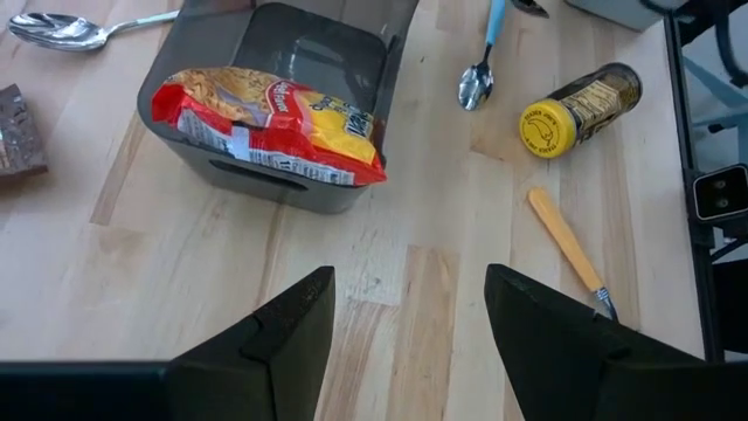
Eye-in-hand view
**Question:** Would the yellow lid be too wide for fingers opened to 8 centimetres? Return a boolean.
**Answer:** False

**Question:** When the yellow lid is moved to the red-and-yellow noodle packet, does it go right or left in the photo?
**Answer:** Left

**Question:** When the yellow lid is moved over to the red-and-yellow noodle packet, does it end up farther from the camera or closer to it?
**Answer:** Closer

